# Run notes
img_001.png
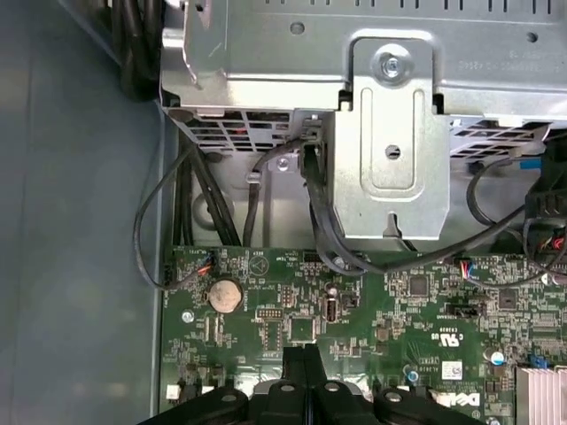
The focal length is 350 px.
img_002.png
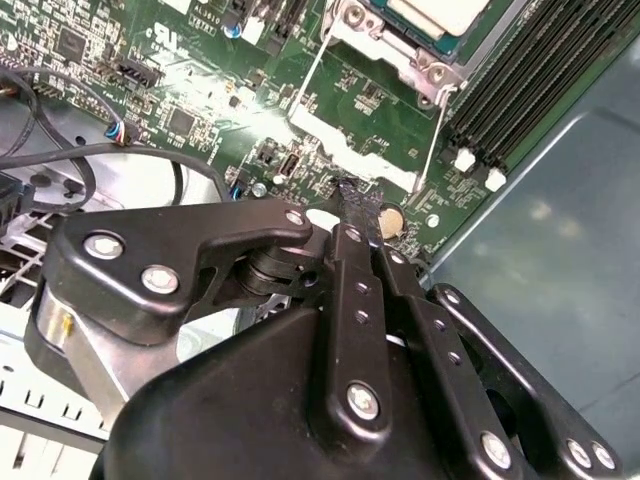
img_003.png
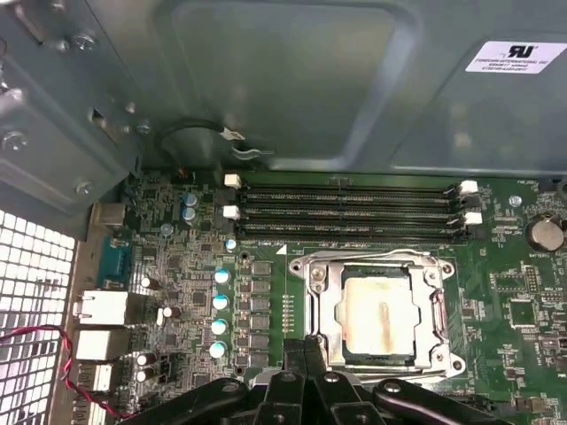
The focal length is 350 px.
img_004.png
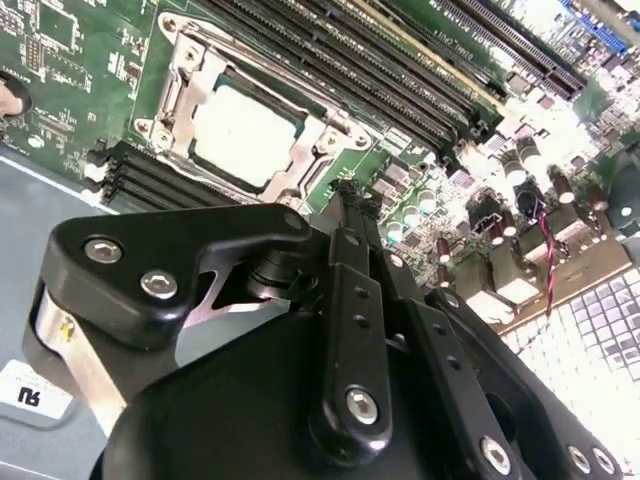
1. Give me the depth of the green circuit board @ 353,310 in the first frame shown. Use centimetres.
~22.3cm
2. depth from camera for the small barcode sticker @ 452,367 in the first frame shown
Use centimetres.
~22.2cm
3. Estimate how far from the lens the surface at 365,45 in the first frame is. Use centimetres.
~14.5cm
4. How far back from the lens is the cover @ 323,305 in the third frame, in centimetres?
~20.5cm
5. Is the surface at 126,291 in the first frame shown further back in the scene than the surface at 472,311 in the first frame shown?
no
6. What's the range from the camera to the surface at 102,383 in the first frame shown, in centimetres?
~15.1cm
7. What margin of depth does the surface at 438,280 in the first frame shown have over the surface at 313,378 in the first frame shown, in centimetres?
~10.6cm
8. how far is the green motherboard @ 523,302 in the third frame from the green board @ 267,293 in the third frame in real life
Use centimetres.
~15.8cm
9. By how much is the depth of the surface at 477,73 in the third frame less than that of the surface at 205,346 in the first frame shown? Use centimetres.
8.2cm
